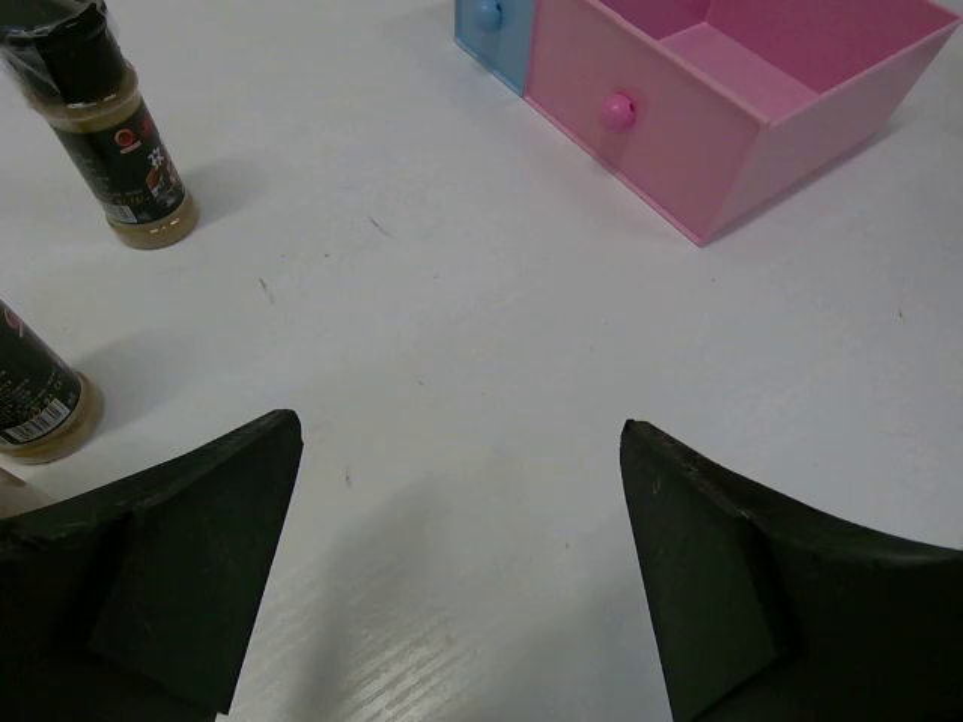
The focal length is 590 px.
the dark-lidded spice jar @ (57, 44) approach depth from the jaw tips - 13 centimeters
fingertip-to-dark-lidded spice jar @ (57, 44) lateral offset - Left by 14 centimeters
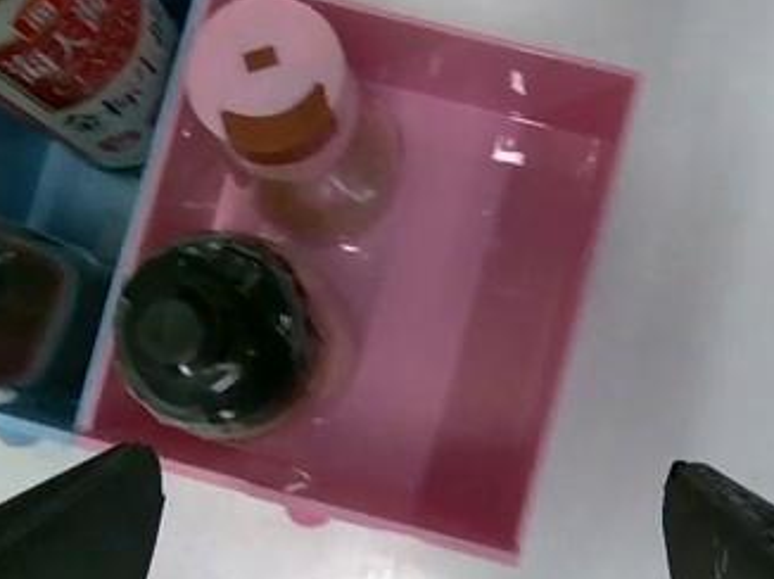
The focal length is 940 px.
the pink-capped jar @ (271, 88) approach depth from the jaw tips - 15 centimeters
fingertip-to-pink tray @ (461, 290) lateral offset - Right by 1 centimeter
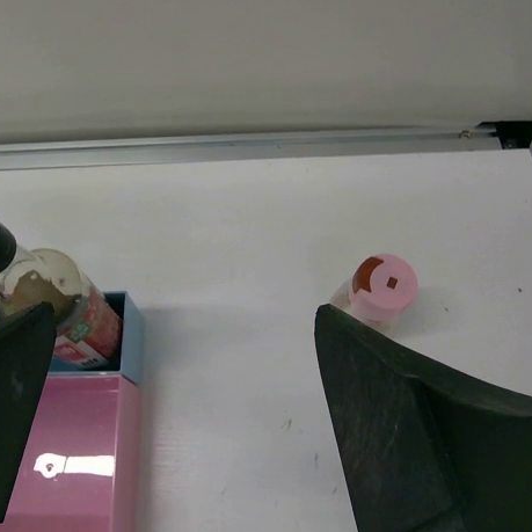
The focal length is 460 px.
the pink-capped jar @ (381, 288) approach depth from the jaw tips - 13 centimeters
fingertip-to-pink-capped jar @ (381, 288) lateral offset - Right by 15 centimeters
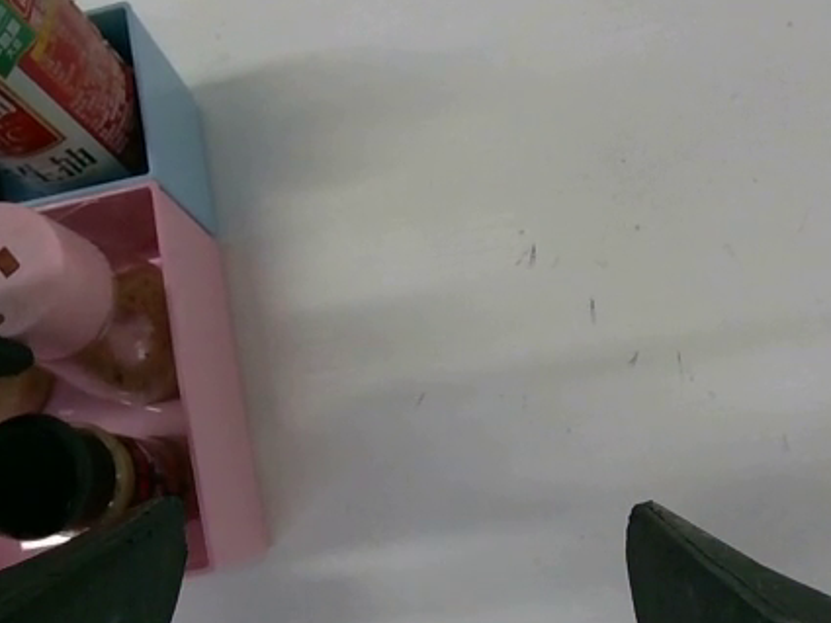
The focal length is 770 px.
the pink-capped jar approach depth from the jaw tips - 11 centimeters
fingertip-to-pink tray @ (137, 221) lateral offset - Left by 12 centimeters
